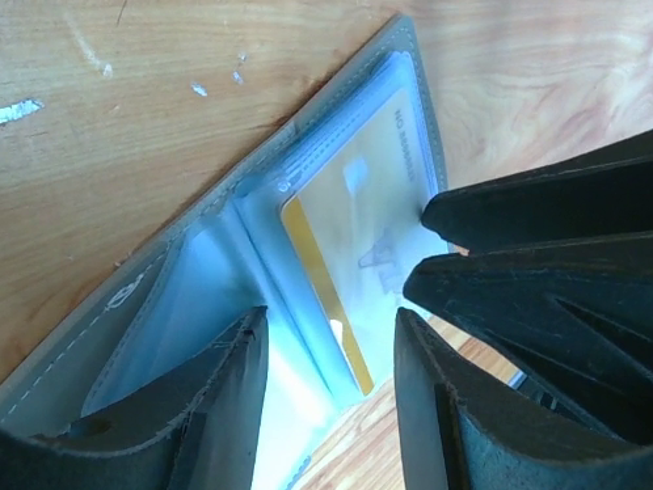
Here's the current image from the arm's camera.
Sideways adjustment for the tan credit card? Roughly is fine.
Right by 7mm.
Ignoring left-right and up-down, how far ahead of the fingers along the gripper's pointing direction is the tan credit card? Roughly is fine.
25mm.
